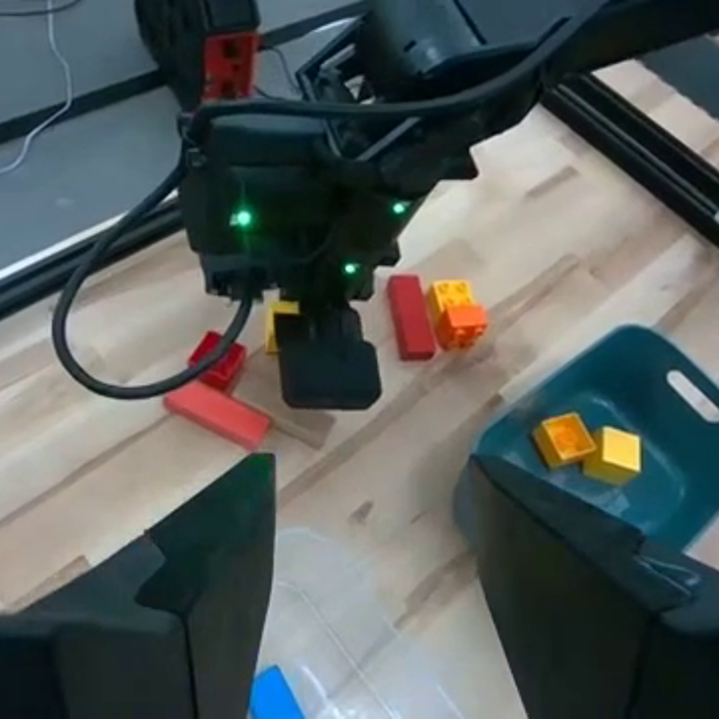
Operator: If sunlight bounced off a mirror at the yellow block at [614, 466] and landed on the orange cube block at [462, 322], which way in the frame would the reflected light travel, left or right?
Robot: left
Operator: If a push sent the orange cube block at [462, 322] sliding toward the yellow block at [614, 466], which direction would it head from the camera's viewpoint, right or left?
Robot: right
Operator: If you convert top-origin pixel y to y-up coordinates using y' = height - y, which has the smaller y', the orange cube block at [462, 322] or the yellow block at [614, 466]?
Robot: the yellow block
